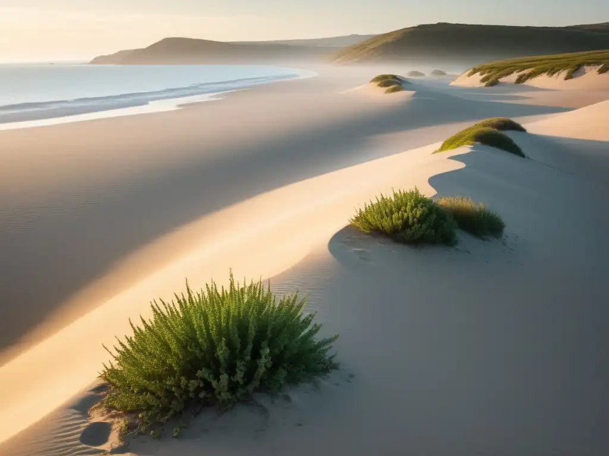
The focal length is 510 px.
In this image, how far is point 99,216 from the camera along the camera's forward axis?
9781 millimetres

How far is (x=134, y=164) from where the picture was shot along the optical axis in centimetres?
1412

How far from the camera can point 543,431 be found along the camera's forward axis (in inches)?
134

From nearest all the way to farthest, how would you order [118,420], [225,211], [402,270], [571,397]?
1. [118,420]
2. [571,397]
3. [402,270]
4. [225,211]

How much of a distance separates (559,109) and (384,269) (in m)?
30.9

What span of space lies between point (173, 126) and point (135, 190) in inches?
412

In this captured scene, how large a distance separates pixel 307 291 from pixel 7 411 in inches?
111

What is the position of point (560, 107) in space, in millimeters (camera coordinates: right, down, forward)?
(16101, -7574, 32062)

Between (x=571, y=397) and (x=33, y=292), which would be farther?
(x=33, y=292)

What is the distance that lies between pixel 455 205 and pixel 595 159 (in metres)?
10.3

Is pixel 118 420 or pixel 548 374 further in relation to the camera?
pixel 548 374

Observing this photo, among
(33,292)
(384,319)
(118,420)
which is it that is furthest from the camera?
(33,292)

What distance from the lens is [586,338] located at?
187 inches

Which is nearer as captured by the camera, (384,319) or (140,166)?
(384,319)

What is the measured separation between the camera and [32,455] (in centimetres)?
300

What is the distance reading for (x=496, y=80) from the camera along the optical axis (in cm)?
4788

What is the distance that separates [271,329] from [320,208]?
18.2 feet

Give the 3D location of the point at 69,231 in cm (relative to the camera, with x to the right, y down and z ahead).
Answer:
(-415, 7, 899)

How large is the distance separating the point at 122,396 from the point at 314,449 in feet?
4.14

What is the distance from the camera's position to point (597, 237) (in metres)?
8.00

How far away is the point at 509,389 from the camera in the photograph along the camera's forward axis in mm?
3812

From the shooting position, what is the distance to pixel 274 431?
10.3 ft

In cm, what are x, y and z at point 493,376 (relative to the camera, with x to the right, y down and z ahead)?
(147, 115, 396)
